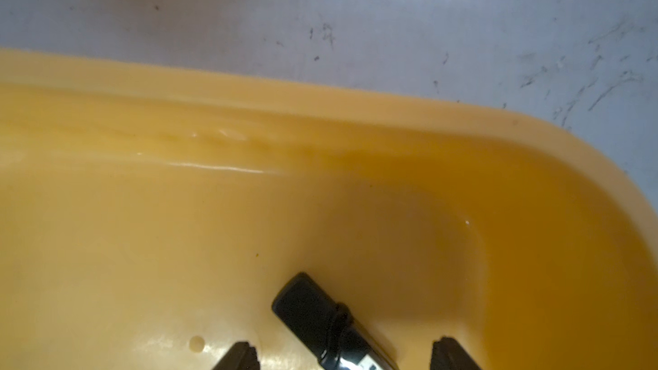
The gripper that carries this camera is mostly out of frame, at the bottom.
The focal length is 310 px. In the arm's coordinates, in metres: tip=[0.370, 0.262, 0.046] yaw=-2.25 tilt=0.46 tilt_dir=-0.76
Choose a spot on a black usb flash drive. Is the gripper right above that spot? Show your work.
Black usb flash drive: pixel (328, 331)
Going straight down, the gripper lands at: (342, 331)
Gap right in the picture ≈ -0.005 m
Gap up in the picture ≈ 0.000 m
Picture right, in the arm's axes = (cos(yaw), sin(yaw)) = (cos(-2.25), sin(-2.25)) = (-0.628, -0.778)
Picture up, in the arm's axes = (-sin(yaw), cos(yaw)) = (0.778, -0.628)
Move = gap right * picture right + gap up * picture up = -0.005 * (-0.628, -0.778) + 0.000 * (0.778, -0.628) = (0.003, 0.004) m
Target = tip + move = (0.370, 0.262) + (0.003, 0.004) = (0.373, 0.266) m
Distance to move = sqrt(0.003^2 + 0.004^2) = 0.005 m
Lined up (within 0.02 m)? 0.005 < 0.02, so yes
